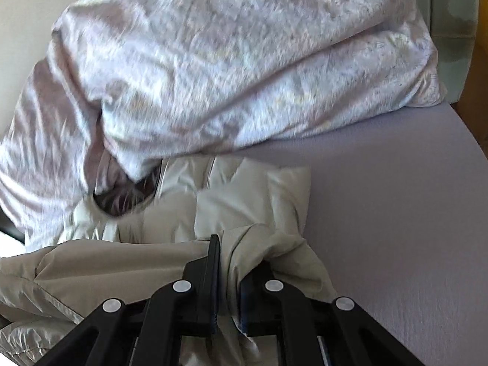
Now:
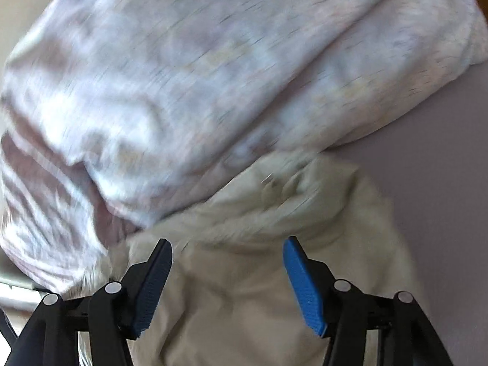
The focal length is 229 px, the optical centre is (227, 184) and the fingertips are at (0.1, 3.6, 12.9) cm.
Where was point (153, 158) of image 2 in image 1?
[155, 111]
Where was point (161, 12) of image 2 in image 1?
[198, 18]
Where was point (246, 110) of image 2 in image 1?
[226, 93]
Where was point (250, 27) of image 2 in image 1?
[247, 42]
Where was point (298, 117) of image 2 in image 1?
[261, 109]
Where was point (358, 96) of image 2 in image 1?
[304, 103]
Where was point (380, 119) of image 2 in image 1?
[319, 125]
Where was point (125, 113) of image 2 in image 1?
[149, 73]
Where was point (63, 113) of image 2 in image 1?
[103, 60]
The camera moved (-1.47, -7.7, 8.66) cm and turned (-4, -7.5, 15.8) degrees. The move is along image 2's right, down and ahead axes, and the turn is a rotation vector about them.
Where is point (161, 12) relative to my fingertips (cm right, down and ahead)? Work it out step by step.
Match in image 1: (198, 18)
Lens distortion: too large to triangulate
Depth ≈ 12.7 cm
Right of the camera ≈ -4.8 cm
Down from the camera ≈ -12.6 cm
Offset = (right, down, depth) - fingertips = (-4.8, -12.6, 12.7) - (0.1, 3.6, 12.9) = (-4.9, -16.2, -0.2) cm
Would the fingertips close on that exact spot? no
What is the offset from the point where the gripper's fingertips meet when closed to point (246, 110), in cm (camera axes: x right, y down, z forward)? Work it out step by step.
Match in image 1: (226, 93)
Lens distortion: too large to triangulate
Depth ≈ 18.6 cm
Right of the camera ≈ 1.6 cm
Down from the camera ≈ -6.2 cm
Offset = (right, down, depth) - fingertips = (1.6, -6.2, 18.6) - (0.1, 3.6, 12.9) = (1.5, -9.8, 5.7) cm
Would the fingertips close on that exact spot? no
